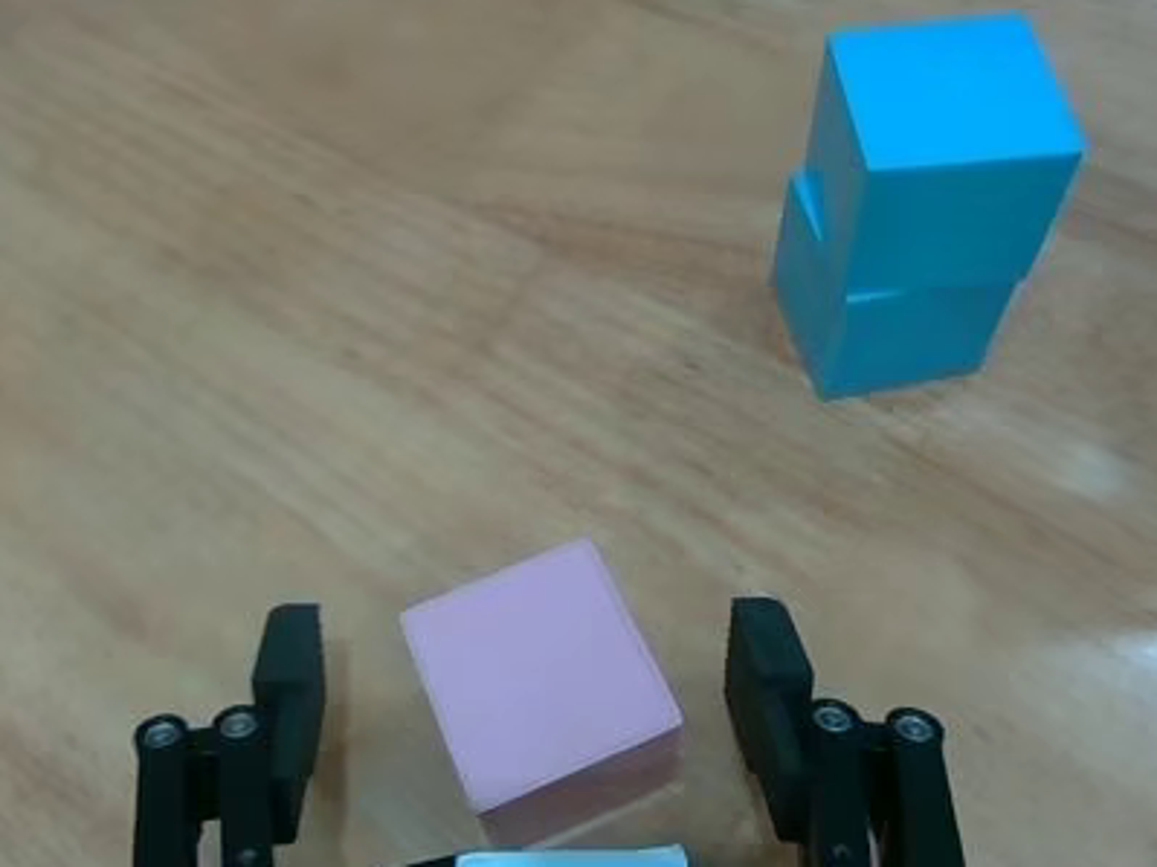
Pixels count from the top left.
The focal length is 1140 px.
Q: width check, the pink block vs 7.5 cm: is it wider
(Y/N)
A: N.
